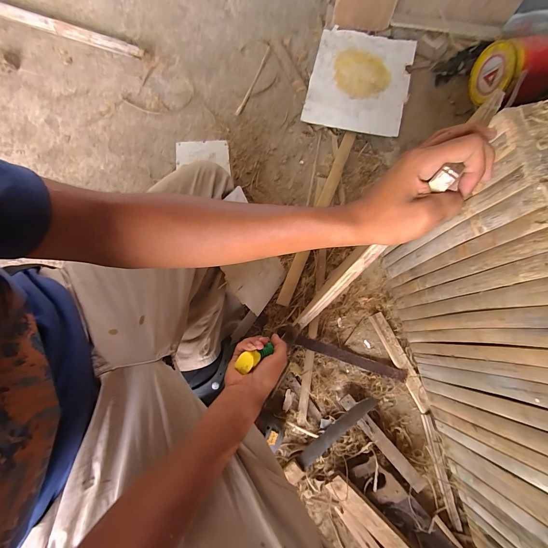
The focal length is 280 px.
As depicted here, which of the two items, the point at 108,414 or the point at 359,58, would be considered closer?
the point at 108,414

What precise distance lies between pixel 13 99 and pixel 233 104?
2.085ft

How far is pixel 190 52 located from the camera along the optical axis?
0.87 metres

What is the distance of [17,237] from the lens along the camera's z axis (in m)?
0.22

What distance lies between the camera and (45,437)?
0.27m

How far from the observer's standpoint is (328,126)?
834mm

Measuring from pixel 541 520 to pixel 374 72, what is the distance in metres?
1.09

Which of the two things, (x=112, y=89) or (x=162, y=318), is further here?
(x=112, y=89)

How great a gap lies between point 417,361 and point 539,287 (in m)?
0.37

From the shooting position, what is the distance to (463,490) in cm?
60.0

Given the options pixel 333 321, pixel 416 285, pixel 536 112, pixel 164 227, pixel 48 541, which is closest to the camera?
pixel 164 227

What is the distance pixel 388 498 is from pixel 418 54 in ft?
4.05

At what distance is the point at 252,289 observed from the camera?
0.67 meters

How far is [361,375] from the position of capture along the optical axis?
69.0 cm

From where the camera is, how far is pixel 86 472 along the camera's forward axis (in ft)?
1.07

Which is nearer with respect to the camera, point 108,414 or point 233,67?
point 108,414

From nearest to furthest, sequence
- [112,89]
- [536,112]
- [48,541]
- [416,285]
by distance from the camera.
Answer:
[48,541]
[536,112]
[416,285]
[112,89]

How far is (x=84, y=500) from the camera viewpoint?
12.73 inches

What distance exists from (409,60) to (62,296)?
1093 millimetres

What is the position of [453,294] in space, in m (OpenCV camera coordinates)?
(0.326, 0.036, 0.505)

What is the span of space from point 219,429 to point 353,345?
17.89 inches

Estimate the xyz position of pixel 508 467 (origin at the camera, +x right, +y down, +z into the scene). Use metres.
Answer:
(0.389, 0.321, 0.462)

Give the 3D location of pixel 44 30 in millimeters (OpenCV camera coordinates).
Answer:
(-689, -730, 834)
